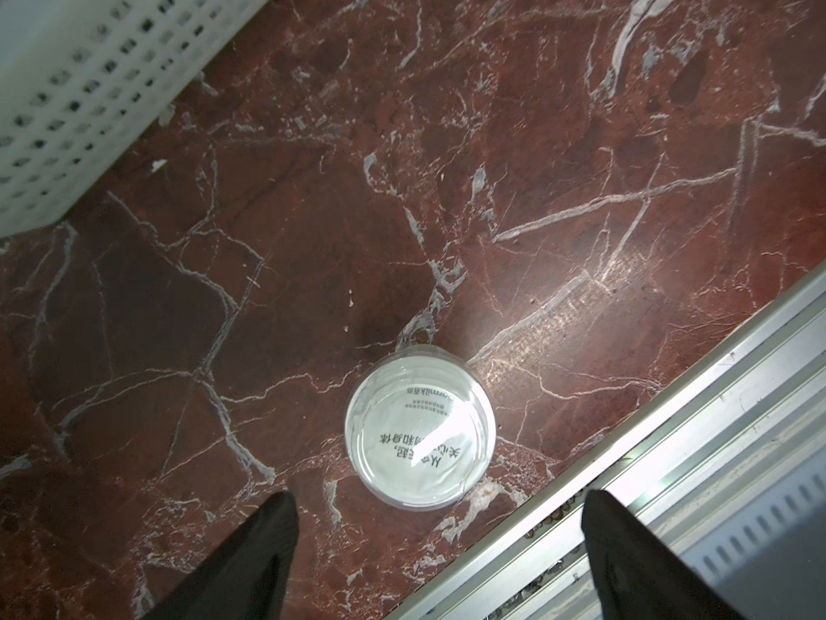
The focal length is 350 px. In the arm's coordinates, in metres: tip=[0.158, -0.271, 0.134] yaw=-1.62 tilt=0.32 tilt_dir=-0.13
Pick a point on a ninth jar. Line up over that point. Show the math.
Ninth jar: pixel (422, 430)
Where the gripper would land: (434, 400)
Offset right in the image ≈ -0.006 m
Offset up in the image ≈ -0.014 m
Image right, in the arm's axes = (cos(yaw), sin(yaw)) = (cos(-1.62), sin(-1.62)) = (-0.049, -0.999)
Image up, in the arm's axes = (-sin(yaw), cos(yaw)) = (0.999, -0.049)
Move = offset right * image right + offset up * image up = -0.006 * (-0.049, -0.999) + (-0.014) * (0.999, -0.049) = (-0.014, 0.007) m
Goal = tip + move = (0.158, -0.271) + (-0.014, 0.007) = (0.144, -0.264) m
Length of the move = sqrt((-0.014)^2 + 0.007^2) = 0.016 m
Lined up already (within 0.02 m)? 0.016 < 0.02, so yes
